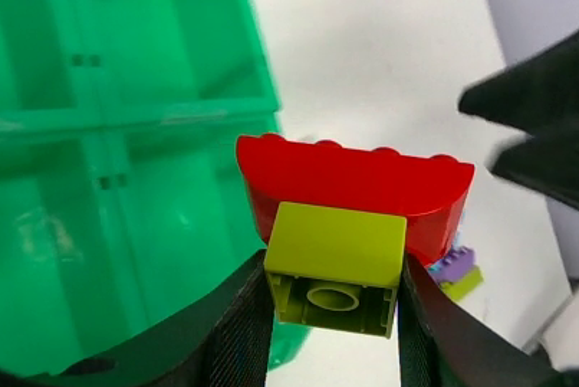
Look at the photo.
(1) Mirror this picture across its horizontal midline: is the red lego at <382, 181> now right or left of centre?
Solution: right
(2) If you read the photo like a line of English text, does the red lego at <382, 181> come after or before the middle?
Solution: after
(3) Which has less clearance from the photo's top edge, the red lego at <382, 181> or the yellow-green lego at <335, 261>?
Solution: the red lego
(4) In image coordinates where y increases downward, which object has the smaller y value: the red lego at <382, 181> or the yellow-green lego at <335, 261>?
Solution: the red lego
